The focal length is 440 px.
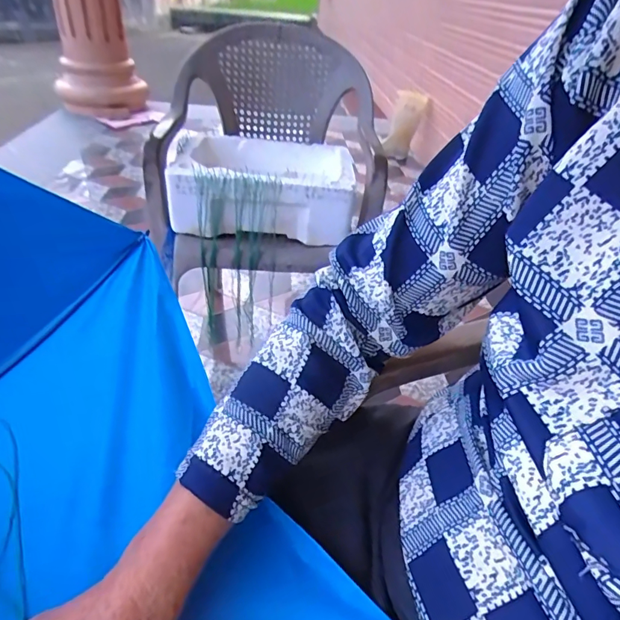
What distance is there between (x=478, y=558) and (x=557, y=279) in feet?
0.484

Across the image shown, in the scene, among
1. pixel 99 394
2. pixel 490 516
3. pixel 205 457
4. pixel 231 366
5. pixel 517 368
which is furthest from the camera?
pixel 231 366

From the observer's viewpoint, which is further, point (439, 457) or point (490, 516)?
point (439, 457)

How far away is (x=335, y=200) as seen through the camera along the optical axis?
86.9 cm

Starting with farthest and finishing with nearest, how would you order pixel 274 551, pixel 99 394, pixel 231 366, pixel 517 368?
pixel 231 366 > pixel 99 394 > pixel 274 551 > pixel 517 368

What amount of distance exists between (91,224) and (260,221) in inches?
21.12

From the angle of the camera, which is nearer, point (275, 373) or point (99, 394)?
point (275, 373)

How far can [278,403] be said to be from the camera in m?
0.280

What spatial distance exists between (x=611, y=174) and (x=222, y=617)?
32.6cm

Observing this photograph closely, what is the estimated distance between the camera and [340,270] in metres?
0.300

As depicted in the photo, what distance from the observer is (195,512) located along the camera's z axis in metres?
0.251

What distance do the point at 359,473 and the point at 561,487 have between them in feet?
0.619

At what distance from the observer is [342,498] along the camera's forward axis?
325mm

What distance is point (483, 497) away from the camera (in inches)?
9.54

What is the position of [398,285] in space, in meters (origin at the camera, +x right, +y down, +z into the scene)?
(0.055, -0.015, 0.276)

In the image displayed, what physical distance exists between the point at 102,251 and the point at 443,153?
286 millimetres

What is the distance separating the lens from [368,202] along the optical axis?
0.873 meters

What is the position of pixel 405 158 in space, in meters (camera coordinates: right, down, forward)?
(0.508, -0.810, 2.370)

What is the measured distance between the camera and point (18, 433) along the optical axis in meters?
0.329

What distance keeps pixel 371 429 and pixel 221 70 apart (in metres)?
1.007

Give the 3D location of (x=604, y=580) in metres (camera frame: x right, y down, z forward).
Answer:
(0.098, 0.090, 0.147)

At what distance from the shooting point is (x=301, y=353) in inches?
11.34

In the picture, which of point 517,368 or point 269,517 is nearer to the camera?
point 517,368
